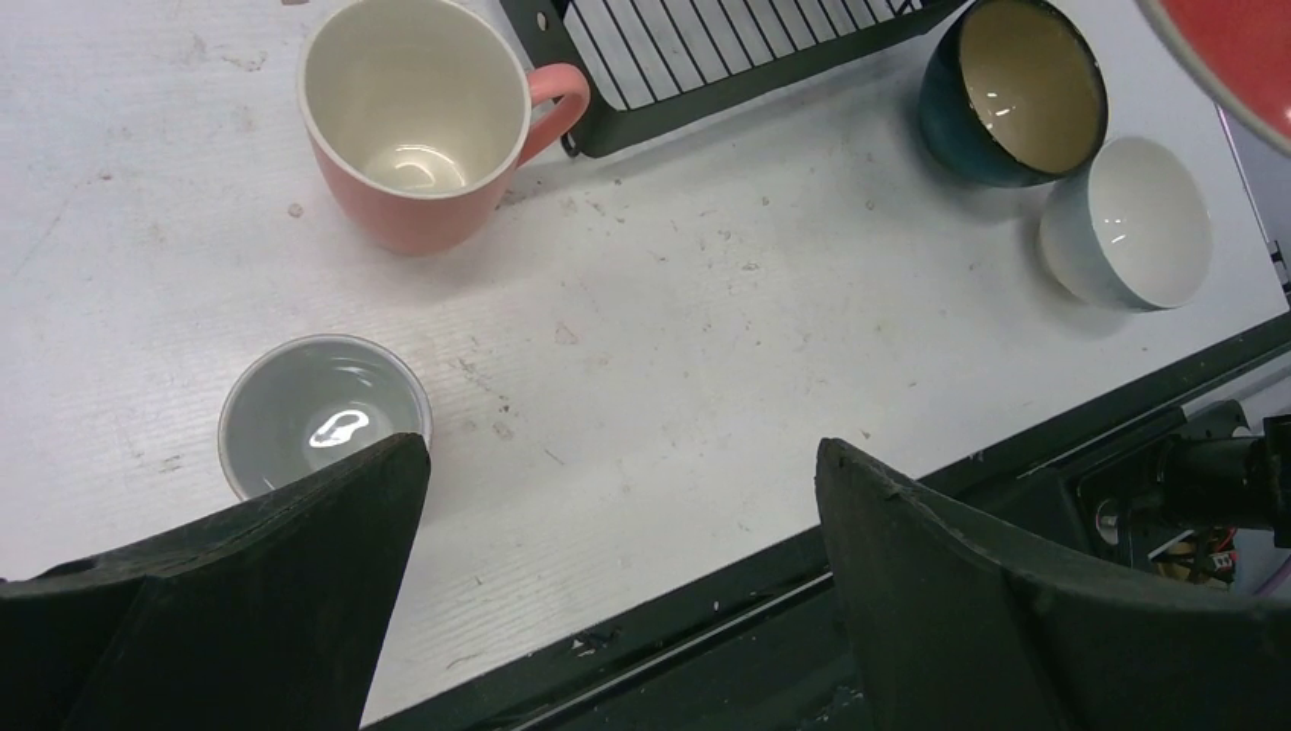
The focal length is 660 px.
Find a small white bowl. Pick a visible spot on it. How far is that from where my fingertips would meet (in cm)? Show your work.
Where the fingertips would meet: at (619, 448), depth ≈ 14.9 cm
Small white bowl: at (1127, 244), depth ≈ 46.7 cm
Ahead = object depth - fingertip depth = 46.7 - 14.9 = 31.8 cm
Right of the fingertips ≈ 35.3 cm
Down from the fingertips ≈ -10.9 cm
Distance = √(ahead² + right² + down²) = √(31.8² + 35.3² + (-10.9)²) = 48.7 cm
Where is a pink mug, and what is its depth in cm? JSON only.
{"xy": [419, 92], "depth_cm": 28.7}
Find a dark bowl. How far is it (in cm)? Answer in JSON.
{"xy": [1014, 92], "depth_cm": 45.2}
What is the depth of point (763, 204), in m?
0.404
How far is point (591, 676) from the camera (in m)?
0.334
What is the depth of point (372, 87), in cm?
26.8
